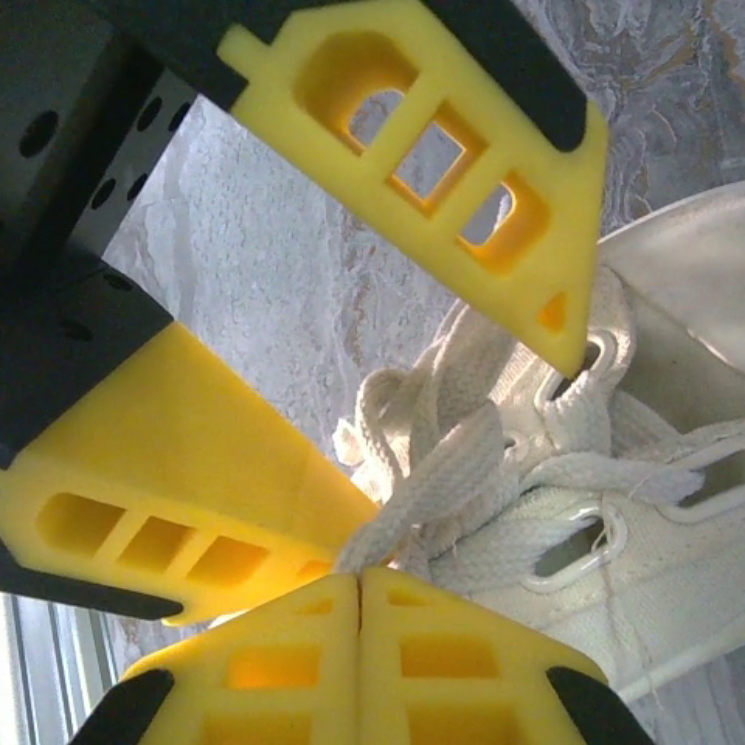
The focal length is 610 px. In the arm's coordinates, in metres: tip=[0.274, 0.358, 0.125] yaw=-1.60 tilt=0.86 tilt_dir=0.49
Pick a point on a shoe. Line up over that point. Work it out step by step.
Shoe: at (641, 508)
Spot straight below the gripper: (442, 588)
Error right in the picture ≈ 0.037 m
Error up in the picture ≈ 0.015 m
Picture right, in the arm's axes = (cos(yaw), sin(yaw)) = (cos(-1.60), sin(-1.60)) = (-0.029, -1.000)
Picture up, in the arm's axes = (-sin(yaw), cos(yaw)) = (1.000, -0.029)
Move = error right × picture right + error up × picture up = 0.037 × (-0.029, -1.000) + 0.015 × (1.000, -0.029) = (0.014, -0.037) m
New position = tip + move = (0.274, 0.358) + (0.014, -0.037) = (0.288, 0.321) m
Distance to move = √(0.014² + (-0.037)²) = 0.040 m
Lined up before moving (within 0.02 m)? 0.040 ≥ 0.02, so no
